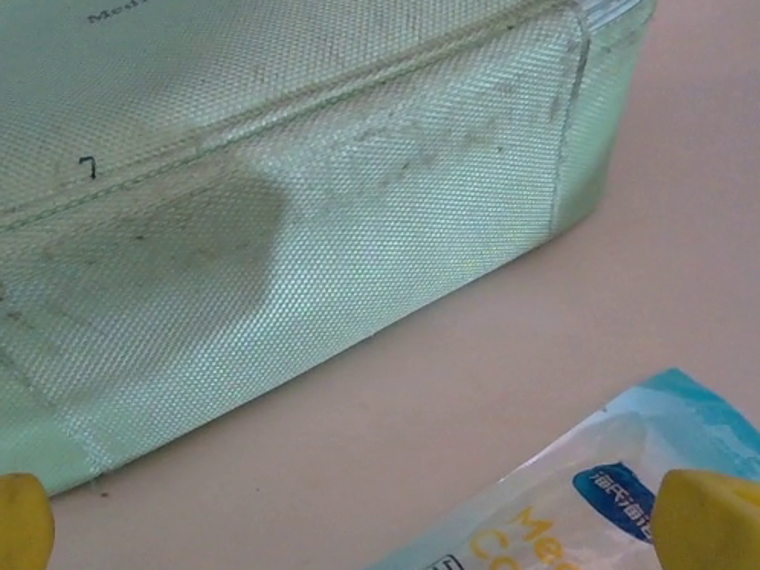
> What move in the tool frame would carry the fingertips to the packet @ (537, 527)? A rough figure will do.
right 44 millimeters, down 39 millimeters, forward 30 millimeters
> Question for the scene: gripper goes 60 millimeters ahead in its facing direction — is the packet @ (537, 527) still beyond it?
no
